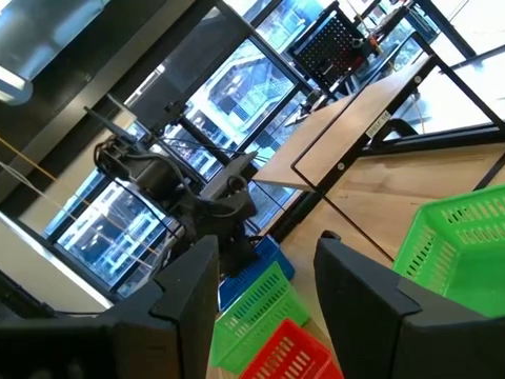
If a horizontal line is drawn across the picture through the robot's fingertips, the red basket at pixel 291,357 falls below it.
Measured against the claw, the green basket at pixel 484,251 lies right.
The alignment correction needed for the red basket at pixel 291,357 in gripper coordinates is 5.2 cm right and 26.5 cm down.
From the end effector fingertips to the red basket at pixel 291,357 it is 34.0 cm.
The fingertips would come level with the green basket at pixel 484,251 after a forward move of 18.4 cm.
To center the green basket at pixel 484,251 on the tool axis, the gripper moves 22.3 cm right and 11.0 cm down.
